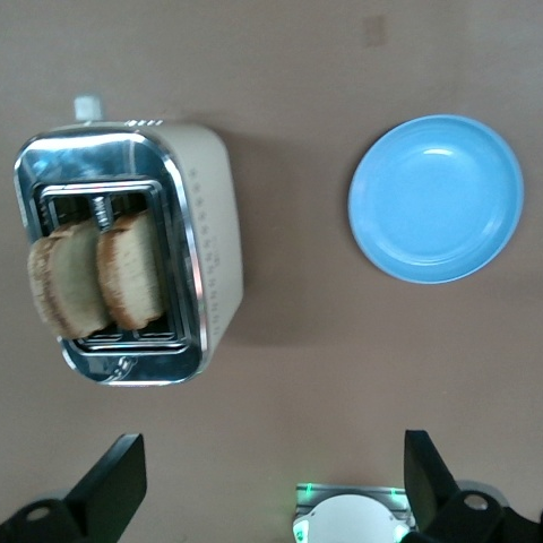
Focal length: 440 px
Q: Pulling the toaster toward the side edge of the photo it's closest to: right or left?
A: Left
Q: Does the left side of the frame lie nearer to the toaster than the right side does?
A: Yes
